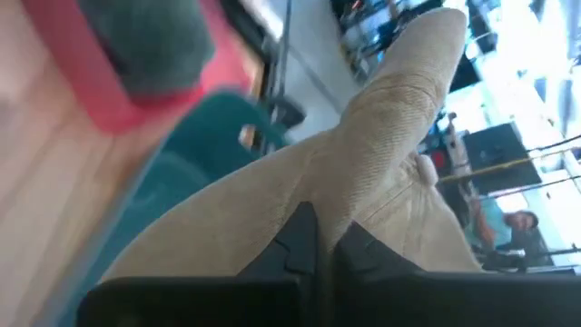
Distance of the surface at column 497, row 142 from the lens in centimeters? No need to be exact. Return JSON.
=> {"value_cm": 313}
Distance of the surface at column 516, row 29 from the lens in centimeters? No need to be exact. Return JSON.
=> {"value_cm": 333}
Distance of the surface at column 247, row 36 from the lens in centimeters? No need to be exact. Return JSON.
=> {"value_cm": 52}
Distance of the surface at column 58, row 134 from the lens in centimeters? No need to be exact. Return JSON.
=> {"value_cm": 24}
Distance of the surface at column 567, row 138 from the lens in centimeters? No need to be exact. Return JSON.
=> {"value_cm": 304}
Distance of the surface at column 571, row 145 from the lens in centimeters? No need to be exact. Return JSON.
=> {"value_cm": 293}
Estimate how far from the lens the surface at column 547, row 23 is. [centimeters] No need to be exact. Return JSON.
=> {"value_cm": 316}
